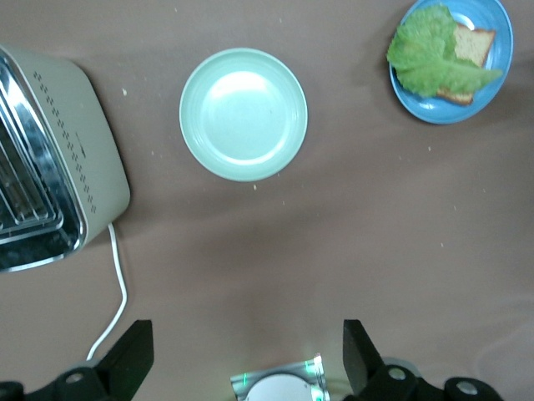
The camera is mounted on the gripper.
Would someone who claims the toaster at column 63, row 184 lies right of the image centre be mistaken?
Yes
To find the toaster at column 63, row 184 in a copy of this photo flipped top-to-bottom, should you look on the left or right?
Left
